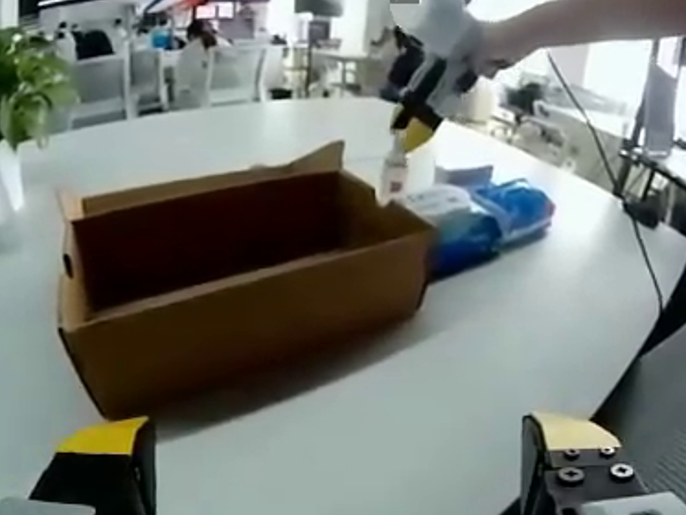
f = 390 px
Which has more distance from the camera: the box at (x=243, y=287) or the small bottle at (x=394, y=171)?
The small bottle, by depth.
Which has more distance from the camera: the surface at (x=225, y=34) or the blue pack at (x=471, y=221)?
The surface at (x=225, y=34), by depth.
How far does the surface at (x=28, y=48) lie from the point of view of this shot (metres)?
Somewhere near 0.388 metres.
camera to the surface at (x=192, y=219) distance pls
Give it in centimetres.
Roughly 35.1 centimetres.
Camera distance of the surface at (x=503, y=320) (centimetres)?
I'd estimate 36.5 centimetres.
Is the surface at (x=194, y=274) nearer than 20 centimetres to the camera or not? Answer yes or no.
No
